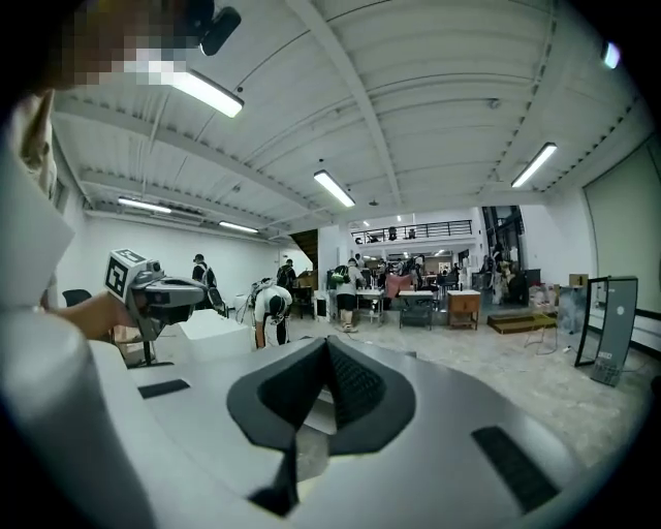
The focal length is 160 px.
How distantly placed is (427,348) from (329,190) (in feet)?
9.80

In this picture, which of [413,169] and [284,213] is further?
[284,213]

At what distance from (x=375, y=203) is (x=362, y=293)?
2.04 meters

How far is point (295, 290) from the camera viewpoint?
14.959 ft

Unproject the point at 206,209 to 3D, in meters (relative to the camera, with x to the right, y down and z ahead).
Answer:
(-2.845, -1.221, 2.899)

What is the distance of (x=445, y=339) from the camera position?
226.8 centimetres

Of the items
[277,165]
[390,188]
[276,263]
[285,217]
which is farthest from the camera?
[276,263]

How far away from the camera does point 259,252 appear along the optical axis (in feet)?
17.90

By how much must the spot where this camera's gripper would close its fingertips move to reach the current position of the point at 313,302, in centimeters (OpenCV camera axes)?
(-50.8, 109.0, 433.6)

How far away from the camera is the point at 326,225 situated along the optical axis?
174.98 inches

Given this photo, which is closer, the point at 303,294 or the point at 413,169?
the point at 413,169

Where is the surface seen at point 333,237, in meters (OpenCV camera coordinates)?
(0.060, -0.823, 4.950)

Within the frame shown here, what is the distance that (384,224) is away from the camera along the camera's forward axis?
195.44 inches

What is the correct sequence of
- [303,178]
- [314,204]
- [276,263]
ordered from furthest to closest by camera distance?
[276,263] → [314,204] → [303,178]

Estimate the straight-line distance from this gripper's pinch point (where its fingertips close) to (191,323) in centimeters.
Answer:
257.3

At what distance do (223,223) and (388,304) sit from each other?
4795 millimetres

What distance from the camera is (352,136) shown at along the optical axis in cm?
160.3

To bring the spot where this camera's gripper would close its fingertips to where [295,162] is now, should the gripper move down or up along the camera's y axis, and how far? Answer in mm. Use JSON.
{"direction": "up", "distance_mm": 1552}

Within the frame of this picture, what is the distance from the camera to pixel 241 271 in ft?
16.36

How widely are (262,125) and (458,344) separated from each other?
13.549 feet

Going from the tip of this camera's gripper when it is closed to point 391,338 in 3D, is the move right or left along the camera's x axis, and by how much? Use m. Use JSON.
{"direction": "right", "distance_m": 1.141}

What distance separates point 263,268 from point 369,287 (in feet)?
12.65

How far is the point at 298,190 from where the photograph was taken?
2.95m

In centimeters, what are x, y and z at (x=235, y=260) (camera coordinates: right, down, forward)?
(-327.2, -6.7, 489.9)

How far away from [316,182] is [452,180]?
8.412 feet

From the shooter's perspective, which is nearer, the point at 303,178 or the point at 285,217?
the point at 303,178

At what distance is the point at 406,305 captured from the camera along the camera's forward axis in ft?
11.62
